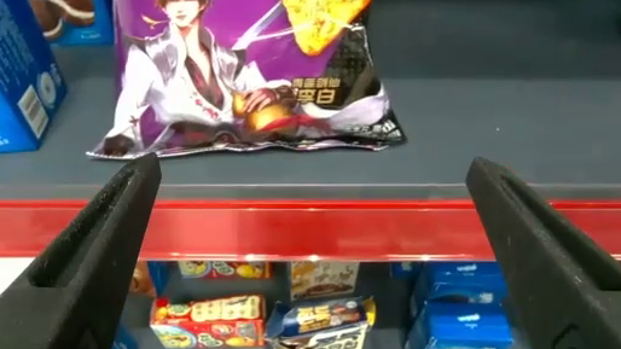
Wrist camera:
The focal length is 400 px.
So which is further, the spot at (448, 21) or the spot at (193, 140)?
spot at (448, 21)
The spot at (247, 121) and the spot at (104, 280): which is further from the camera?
spot at (247, 121)
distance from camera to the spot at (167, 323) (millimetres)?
474
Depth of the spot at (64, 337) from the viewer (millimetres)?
66
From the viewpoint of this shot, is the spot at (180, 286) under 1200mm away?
yes
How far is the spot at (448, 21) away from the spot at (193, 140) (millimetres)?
305
